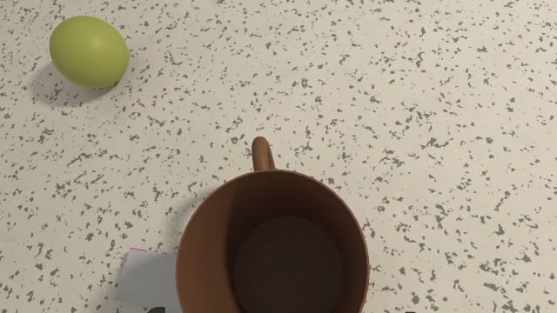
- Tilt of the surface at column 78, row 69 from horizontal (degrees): 66
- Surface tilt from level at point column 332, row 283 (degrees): 0
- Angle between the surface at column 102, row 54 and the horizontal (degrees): 63
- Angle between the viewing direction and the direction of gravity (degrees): 22
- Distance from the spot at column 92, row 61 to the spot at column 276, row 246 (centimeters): 24.3
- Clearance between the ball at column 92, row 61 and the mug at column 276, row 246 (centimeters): 18.6
